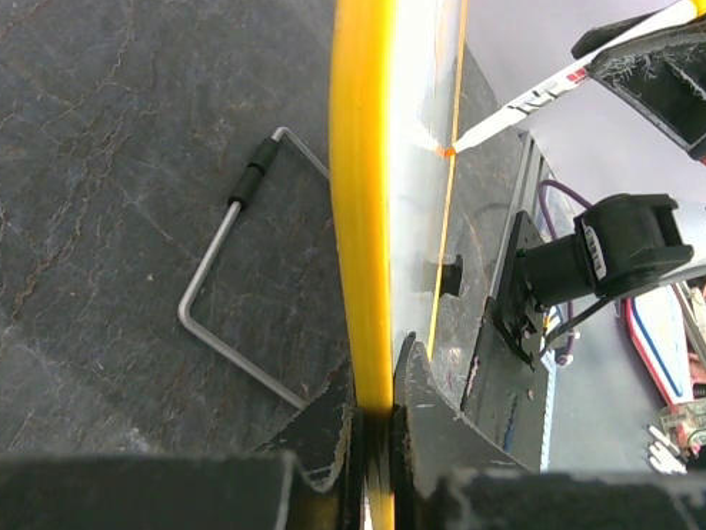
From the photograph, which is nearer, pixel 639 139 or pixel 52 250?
pixel 52 250

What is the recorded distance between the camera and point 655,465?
72.6 cm

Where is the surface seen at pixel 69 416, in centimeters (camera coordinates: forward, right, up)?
(19.9, -9.9, -5.3)

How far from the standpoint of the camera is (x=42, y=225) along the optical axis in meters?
0.216

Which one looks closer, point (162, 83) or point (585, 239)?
point (162, 83)

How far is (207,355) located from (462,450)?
0.622ft

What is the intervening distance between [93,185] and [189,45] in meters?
0.114

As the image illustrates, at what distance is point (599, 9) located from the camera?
676 mm

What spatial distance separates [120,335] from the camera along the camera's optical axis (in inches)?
8.82

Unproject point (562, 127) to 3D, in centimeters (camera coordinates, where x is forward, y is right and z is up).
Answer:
(78.8, 29.9, 19.6)

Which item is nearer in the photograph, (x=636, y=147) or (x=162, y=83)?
(x=162, y=83)

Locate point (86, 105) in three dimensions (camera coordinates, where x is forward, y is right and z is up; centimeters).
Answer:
(24.8, -11.4, 6.8)

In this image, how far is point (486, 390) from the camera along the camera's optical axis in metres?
0.436

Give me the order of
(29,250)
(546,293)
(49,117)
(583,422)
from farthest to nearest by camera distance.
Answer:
(583,422) > (546,293) > (49,117) > (29,250)

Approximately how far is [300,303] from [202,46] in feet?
0.499

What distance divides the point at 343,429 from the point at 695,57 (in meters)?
0.257

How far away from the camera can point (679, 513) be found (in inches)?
1.24

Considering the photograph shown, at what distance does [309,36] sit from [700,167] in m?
0.629

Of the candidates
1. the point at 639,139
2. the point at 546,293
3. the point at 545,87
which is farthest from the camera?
the point at 639,139

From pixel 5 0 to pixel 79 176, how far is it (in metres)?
0.076

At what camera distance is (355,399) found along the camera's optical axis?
0.102 metres

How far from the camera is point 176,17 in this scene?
309 mm

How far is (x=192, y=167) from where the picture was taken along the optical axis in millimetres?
282
